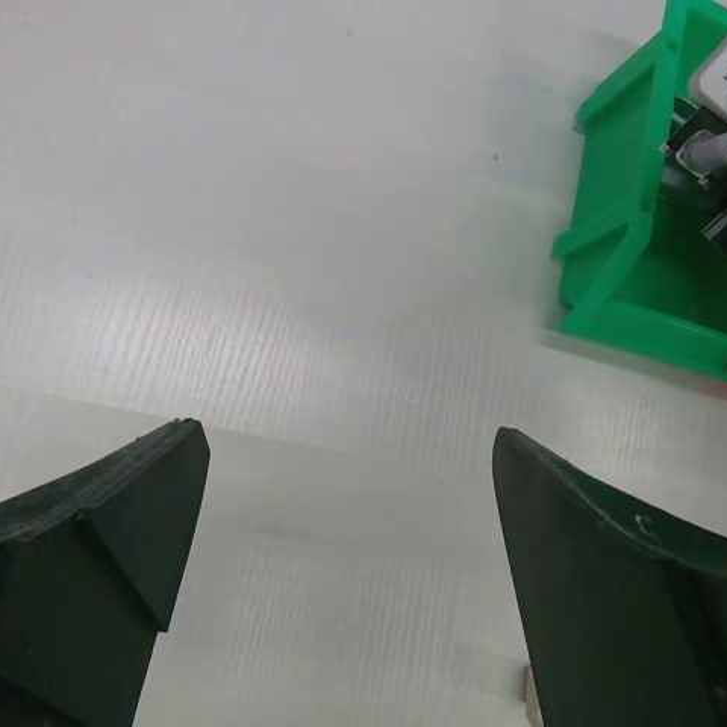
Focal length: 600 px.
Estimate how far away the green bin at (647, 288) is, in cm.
33.9
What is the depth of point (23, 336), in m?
0.282
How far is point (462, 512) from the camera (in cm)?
32.5
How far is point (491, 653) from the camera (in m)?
0.321
